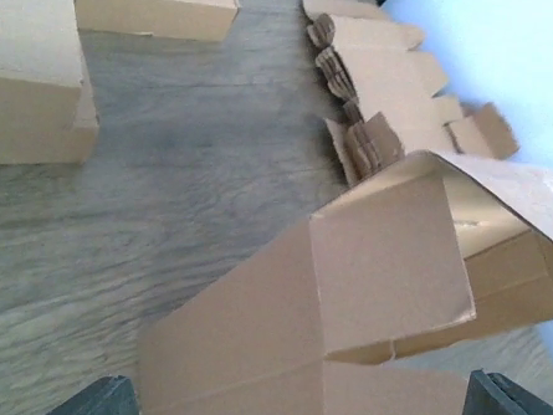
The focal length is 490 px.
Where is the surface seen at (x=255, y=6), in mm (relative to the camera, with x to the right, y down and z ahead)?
(-28, -271, 668)

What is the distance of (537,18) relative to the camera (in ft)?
2.308

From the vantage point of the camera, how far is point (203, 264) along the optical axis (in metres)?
0.467

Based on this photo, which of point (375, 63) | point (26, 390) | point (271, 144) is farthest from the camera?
point (375, 63)

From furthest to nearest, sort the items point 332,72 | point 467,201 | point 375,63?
1. point 375,63
2. point 332,72
3. point 467,201

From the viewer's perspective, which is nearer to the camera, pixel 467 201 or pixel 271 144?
pixel 467 201

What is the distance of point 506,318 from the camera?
32.1 centimetres

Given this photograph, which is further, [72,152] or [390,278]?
[72,152]

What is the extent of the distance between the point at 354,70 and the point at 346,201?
1.749 feet

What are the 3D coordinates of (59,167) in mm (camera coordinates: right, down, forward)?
(-190, -35, 434)

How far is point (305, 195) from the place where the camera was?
573 millimetres

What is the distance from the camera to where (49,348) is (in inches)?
14.57

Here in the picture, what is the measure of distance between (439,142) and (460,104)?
0.120 metres

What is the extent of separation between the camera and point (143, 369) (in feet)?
1.245

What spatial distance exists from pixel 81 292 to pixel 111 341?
46 millimetres

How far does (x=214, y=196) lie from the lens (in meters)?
0.506

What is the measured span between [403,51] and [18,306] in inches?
26.08

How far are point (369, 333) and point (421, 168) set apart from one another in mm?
63

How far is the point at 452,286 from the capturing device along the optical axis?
0.162 m

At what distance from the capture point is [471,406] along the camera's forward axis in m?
0.092

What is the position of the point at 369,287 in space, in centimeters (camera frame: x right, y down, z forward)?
(3.5, 3.0, 18.1)

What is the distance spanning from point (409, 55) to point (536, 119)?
22.2 centimetres

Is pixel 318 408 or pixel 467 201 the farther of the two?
pixel 467 201
